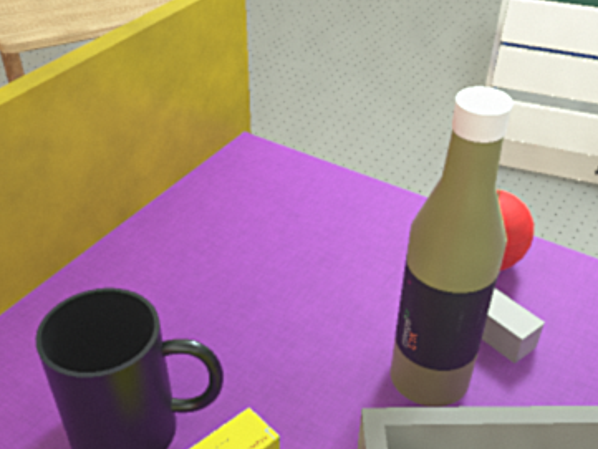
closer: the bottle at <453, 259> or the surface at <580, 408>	the surface at <580, 408>
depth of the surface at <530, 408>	379 millimetres
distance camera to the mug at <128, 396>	436 millimetres
